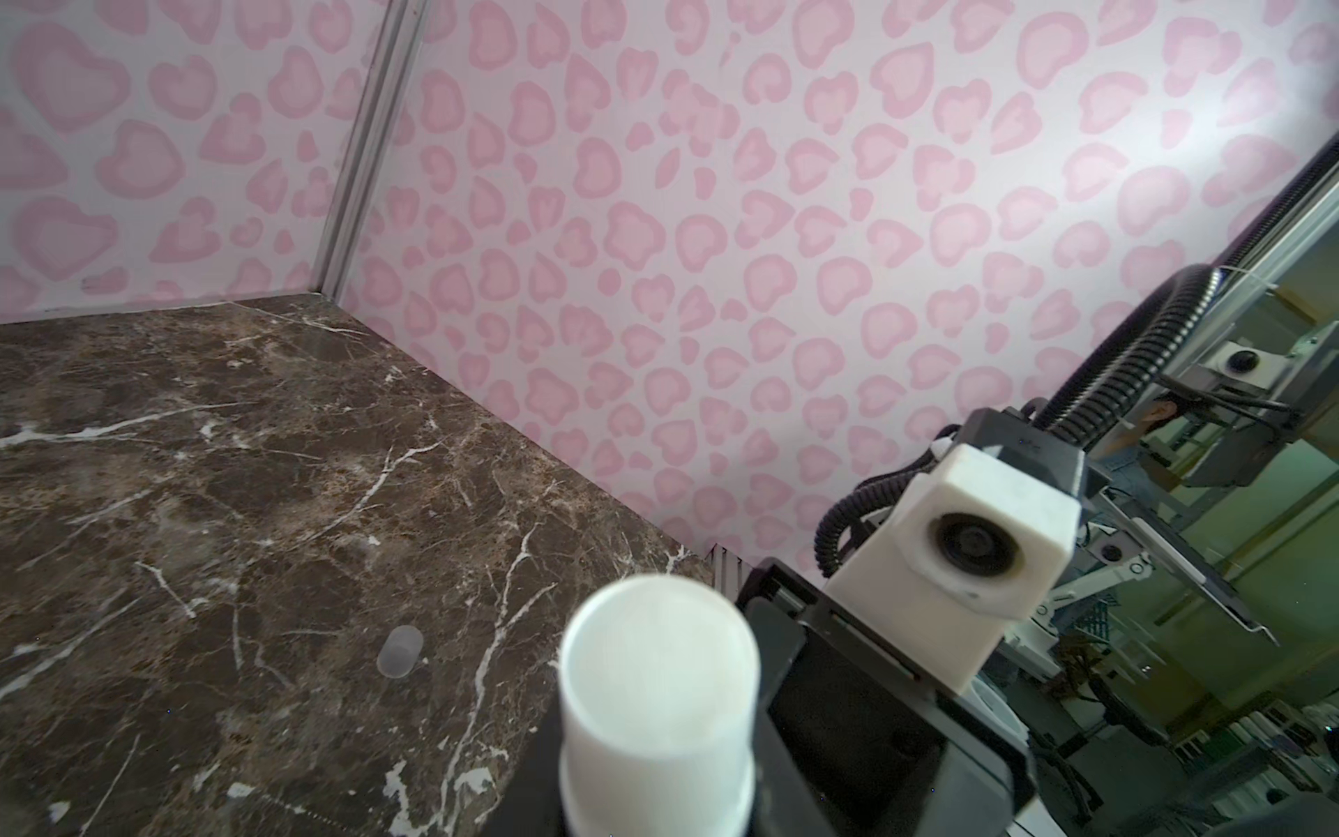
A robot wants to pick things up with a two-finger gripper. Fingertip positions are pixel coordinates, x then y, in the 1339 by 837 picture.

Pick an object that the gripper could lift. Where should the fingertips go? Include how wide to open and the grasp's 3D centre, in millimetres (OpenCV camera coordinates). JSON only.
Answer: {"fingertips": [[367, 642], [427, 665]], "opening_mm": 46, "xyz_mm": [-193, 169, 356]}

